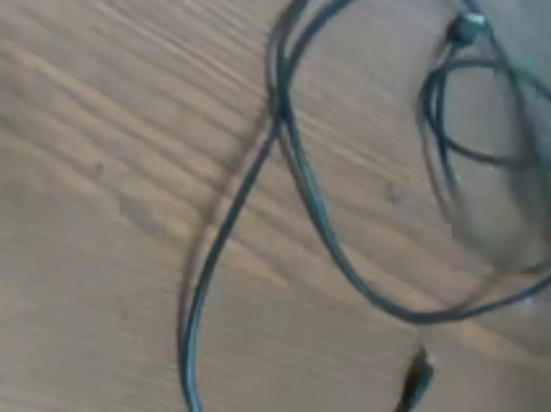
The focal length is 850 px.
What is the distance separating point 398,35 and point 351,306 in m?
0.159

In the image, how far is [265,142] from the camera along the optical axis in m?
0.416

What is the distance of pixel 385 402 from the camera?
454 millimetres

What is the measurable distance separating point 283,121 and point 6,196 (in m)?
0.158

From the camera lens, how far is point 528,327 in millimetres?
560

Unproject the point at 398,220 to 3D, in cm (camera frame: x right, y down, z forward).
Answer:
(6.4, 0.9, 48.1)

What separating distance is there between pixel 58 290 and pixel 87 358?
0.030 meters

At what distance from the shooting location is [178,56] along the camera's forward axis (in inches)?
15.11

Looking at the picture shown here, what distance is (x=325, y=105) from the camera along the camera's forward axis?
44.9 centimetres

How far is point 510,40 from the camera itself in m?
0.585

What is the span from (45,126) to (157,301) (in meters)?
0.088

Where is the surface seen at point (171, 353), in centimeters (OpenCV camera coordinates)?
(-4.5, 6.3, 36.0)

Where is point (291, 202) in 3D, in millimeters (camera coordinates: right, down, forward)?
(6, -1, 423)

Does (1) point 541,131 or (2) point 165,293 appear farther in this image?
(1) point 541,131

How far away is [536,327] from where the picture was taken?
0.567 m

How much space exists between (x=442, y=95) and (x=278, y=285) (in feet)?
0.587

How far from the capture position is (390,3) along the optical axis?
49.9cm

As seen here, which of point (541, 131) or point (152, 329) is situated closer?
point (152, 329)

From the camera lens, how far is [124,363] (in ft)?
1.120
